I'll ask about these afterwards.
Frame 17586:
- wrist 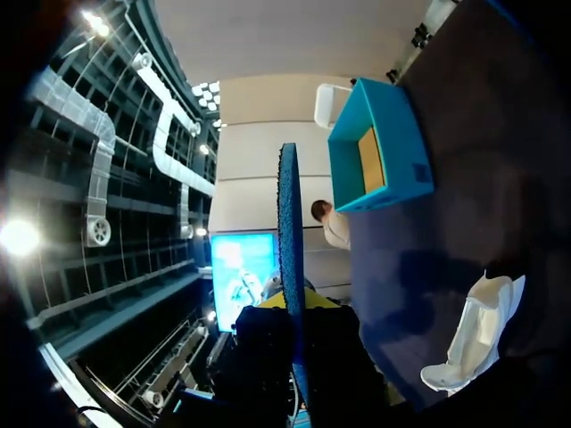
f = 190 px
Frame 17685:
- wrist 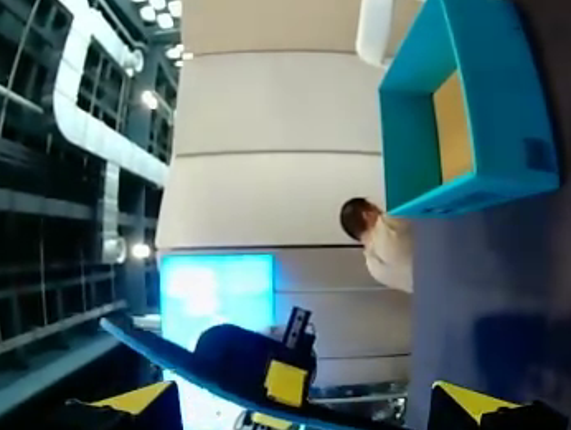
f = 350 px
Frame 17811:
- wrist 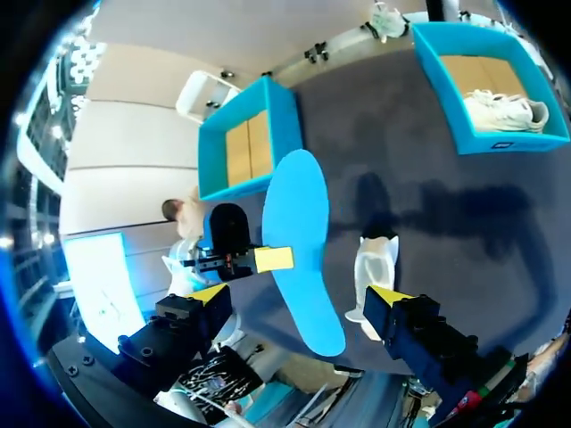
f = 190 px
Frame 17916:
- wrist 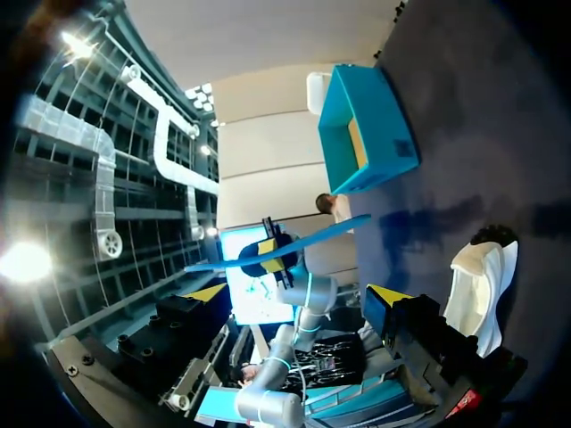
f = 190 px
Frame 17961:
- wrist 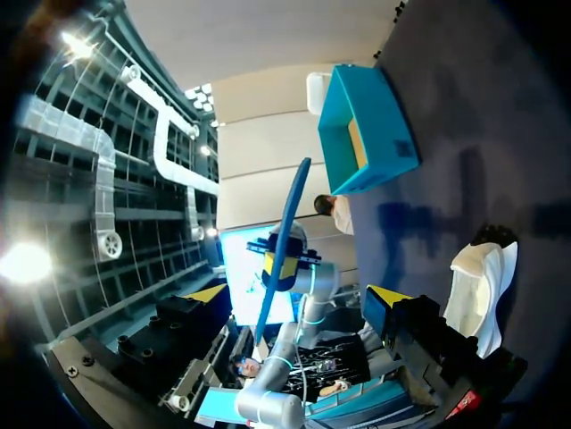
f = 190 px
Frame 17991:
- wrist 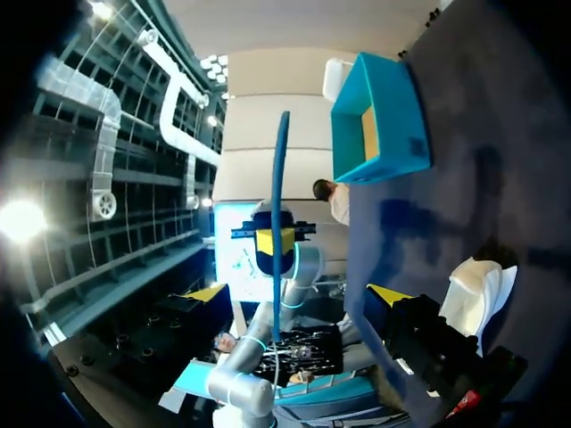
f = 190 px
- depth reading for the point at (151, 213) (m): 4.0
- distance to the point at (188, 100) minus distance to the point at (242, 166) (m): 2.1
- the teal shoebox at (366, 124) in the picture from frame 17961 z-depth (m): 0.3
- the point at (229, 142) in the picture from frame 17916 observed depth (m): 2.2
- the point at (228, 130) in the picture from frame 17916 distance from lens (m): 2.2
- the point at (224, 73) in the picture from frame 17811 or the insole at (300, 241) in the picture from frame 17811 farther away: point at (224, 73) in the picture from frame 17811
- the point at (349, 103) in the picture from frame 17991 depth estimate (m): 0.6
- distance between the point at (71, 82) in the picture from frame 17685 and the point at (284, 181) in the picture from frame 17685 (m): 3.7
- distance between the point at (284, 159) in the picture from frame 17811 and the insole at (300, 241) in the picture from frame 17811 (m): 0.1
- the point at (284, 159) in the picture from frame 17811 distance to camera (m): 0.2
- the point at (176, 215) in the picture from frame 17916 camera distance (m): 4.7
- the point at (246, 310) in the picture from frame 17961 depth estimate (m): 1.8
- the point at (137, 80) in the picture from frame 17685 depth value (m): 5.8
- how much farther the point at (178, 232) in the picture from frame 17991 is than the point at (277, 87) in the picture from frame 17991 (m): 3.3
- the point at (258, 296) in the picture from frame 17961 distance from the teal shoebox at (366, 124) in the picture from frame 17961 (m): 1.8
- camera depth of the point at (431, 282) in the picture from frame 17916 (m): 0.4
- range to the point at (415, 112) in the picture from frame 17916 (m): 0.3
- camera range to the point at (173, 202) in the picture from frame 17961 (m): 4.7
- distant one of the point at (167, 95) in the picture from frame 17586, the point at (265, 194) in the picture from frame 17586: point at (167, 95) in the picture from frame 17586
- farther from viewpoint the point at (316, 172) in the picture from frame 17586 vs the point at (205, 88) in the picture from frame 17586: point at (205, 88) in the picture from frame 17586
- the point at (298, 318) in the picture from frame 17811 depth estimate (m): 0.2
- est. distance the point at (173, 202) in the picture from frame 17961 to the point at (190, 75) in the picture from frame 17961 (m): 4.7
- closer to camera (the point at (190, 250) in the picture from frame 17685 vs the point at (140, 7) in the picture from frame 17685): point at (190, 250) in the picture from frame 17685
